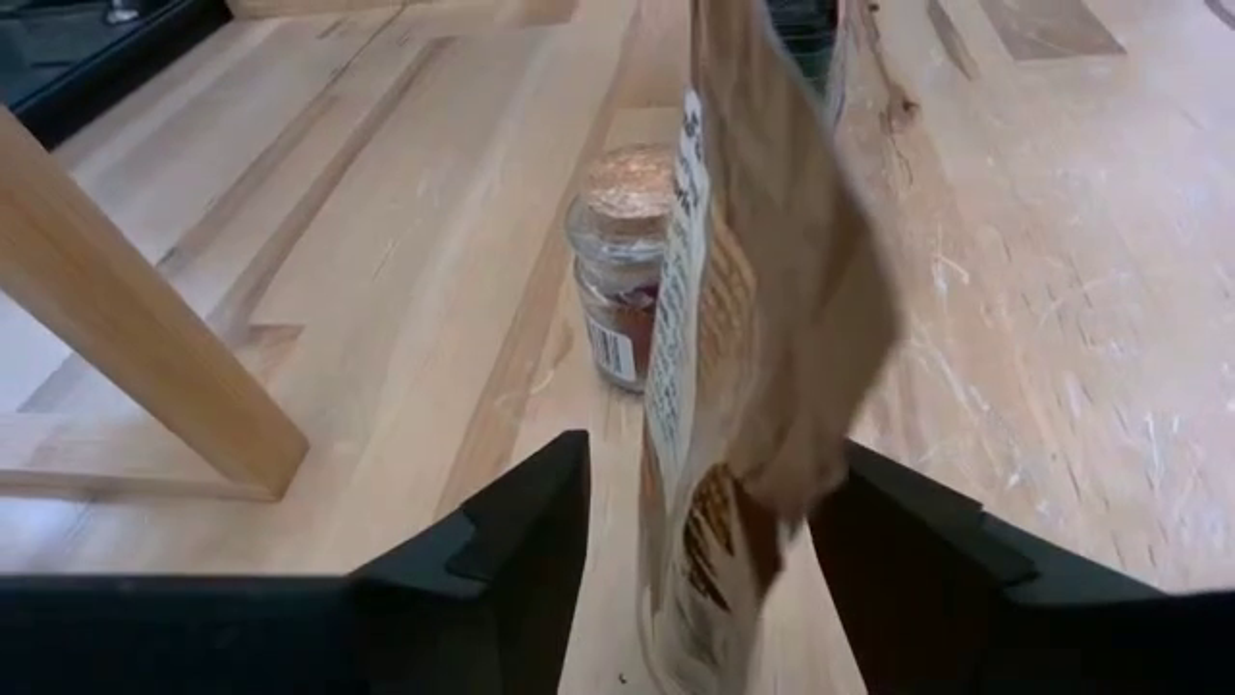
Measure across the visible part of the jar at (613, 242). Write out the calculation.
Actual size ~ 5.7 cm
Edge pixels: (596, 361), (628, 148)
Size in the image = sqrt((628 - 596)**2 + (361 - 148)**2) = 215 px
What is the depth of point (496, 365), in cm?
19.0
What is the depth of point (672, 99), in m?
0.290
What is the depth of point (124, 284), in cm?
12.1
